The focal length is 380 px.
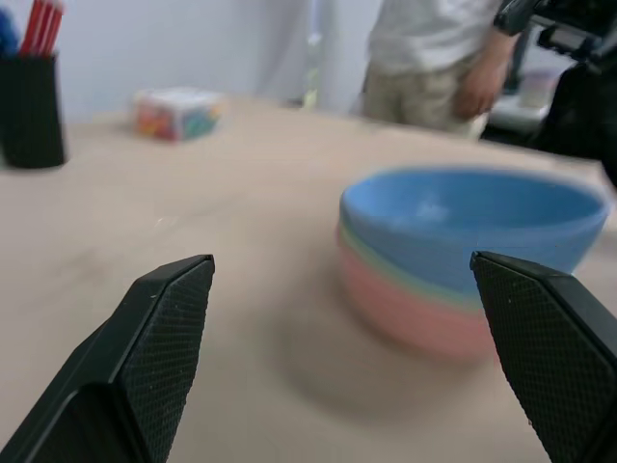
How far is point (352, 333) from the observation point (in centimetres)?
23.3

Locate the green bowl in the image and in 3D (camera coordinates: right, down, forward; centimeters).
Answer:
(386,265), at (3.6, 1.6, 18.6)

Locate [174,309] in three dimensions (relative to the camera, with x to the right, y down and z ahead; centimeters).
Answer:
(-2.7, 1.5, 7.5)

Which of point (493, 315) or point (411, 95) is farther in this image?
point (411, 95)

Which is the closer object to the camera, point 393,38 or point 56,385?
point 56,385

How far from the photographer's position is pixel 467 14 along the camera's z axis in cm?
84.9

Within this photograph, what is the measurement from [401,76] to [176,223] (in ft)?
2.486

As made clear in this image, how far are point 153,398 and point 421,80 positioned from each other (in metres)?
0.972

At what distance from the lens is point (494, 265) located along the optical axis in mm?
92

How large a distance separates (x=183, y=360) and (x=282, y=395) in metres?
0.127

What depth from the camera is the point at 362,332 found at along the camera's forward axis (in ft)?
0.767

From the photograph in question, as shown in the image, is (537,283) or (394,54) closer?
(537,283)

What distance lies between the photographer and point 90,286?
265mm

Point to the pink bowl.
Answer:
(415,318)

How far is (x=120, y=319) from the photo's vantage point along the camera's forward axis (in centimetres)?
6.7

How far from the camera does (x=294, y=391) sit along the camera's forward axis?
0.195 meters

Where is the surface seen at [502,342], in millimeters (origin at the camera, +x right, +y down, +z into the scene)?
(44, 25, 88)

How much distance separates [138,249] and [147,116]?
0.348m

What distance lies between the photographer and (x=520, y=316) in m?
0.080
